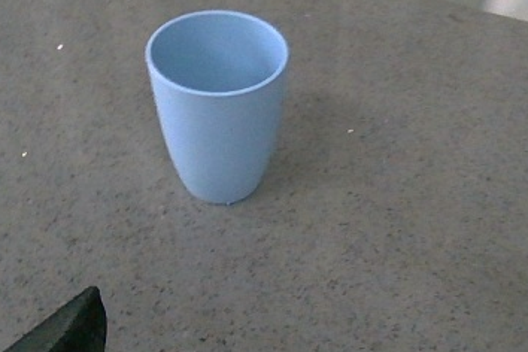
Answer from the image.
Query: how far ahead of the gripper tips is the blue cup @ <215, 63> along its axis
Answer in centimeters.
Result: About 28.5cm.
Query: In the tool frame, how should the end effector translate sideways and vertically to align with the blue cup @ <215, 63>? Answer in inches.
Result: Left 2.2in and down 2.0in.
